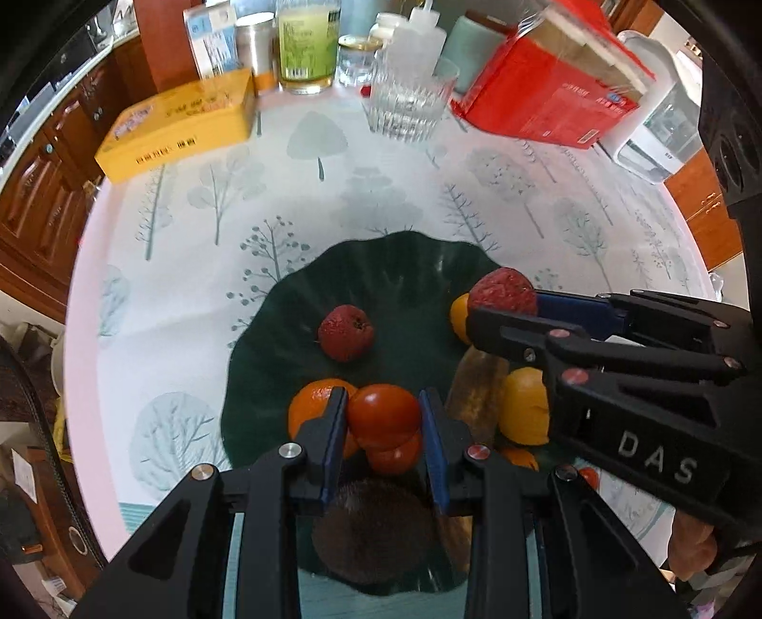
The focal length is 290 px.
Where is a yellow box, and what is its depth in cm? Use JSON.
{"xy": [181, 128], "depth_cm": 18.6}
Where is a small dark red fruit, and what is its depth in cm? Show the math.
Position in the image: (345, 333)
Edge pixels: (323, 352), (366, 316)
Size in the image = sqrt((366 - 323)**2 + (352 - 316)**2) = 56 px
Real size ~ 3.3 cm
Depth = focal length * real size / size in the image = 290 * 3.3 / 56 = 17.1 cm
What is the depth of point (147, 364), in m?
0.16
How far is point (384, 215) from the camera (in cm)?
22.7
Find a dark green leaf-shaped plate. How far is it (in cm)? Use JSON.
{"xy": [405, 276], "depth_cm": 19.5}
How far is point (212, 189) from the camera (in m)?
0.21
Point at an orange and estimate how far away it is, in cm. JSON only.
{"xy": [310, 405], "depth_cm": 14.0}
